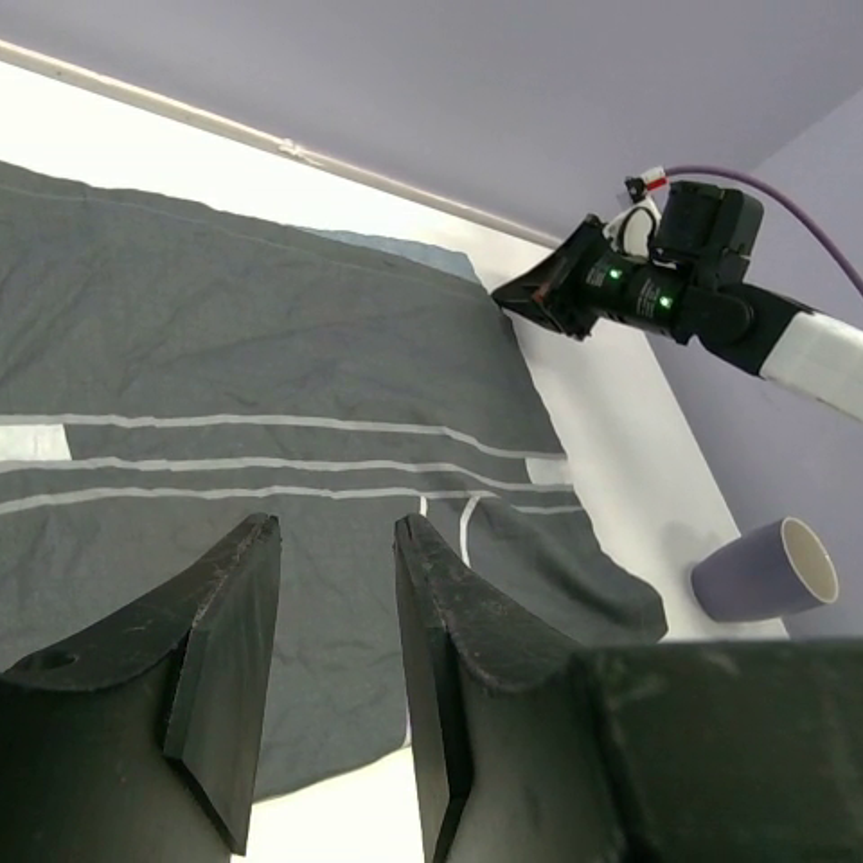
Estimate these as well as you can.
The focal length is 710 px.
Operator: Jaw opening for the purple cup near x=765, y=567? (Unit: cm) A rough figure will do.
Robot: 8 centimeters
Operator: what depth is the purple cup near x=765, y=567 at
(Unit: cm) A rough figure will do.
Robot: 63 centimeters
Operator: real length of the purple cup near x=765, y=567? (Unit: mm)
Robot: 125 millimeters
